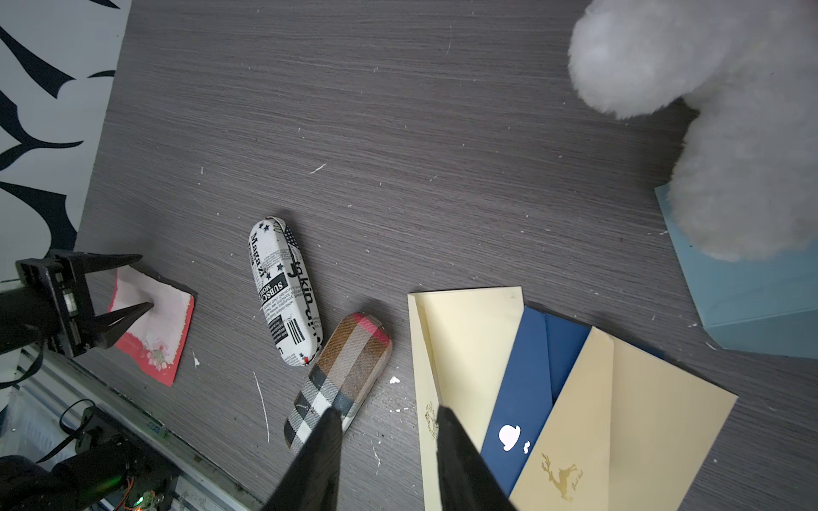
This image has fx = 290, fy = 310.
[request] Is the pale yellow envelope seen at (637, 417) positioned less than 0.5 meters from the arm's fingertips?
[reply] Yes
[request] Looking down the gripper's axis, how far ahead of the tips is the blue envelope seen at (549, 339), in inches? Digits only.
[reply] 5.2
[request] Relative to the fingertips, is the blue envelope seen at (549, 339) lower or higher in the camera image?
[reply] Higher
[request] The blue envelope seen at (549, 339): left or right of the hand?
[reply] right
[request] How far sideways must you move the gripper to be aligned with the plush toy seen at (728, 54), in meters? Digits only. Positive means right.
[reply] 0.172
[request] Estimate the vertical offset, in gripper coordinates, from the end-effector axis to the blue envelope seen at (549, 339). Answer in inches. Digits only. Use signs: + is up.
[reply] -3.3
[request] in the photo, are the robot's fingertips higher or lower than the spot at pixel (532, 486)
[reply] Higher
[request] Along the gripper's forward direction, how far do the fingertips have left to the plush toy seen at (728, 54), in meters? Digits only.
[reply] 0.115
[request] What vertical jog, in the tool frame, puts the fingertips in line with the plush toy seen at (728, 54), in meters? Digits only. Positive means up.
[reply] 0.110
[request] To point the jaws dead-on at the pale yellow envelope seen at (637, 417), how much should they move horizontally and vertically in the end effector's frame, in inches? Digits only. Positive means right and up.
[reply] [7.6, -4.7]
